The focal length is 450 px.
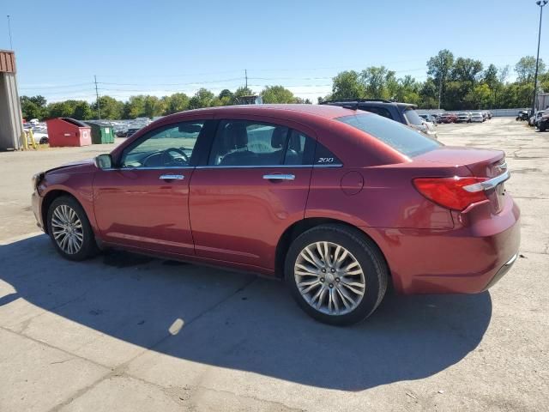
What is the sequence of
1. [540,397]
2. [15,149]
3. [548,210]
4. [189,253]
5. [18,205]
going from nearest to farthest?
1. [540,397]
2. [189,253]
3. [548,210]
4. [18,205]
5. [15,149]

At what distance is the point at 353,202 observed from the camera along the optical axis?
10.8 feet

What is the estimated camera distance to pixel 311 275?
3611 mm

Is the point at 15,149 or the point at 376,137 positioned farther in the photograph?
the point at 15,149

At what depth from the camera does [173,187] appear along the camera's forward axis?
4223 mm

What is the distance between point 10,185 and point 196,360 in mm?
11188

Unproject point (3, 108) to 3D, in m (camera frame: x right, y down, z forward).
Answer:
(-15.69, -5.65, 26.36)

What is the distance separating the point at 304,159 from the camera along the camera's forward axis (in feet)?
11.8

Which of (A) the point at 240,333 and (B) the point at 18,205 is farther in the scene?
(B) the point at 18,205

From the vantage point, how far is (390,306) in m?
3.90

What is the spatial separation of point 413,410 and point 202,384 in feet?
4.24

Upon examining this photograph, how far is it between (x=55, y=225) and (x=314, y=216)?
3440mm

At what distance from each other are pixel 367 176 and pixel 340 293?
931 millimetres

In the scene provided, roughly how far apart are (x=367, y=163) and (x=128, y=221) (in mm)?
2595

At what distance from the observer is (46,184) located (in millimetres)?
5336

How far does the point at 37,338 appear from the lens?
3.56 metres

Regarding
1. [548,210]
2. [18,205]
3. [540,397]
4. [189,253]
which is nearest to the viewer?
[540,397]

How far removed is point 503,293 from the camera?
13.3 feet

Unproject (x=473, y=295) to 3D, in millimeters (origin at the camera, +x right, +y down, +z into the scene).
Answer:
(1773, 800, 4059)

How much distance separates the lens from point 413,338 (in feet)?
11.0

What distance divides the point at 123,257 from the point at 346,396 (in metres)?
3.54

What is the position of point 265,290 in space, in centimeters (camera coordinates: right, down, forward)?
(-9, 81, 438)

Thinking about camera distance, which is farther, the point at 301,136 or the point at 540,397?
the point at 301,136
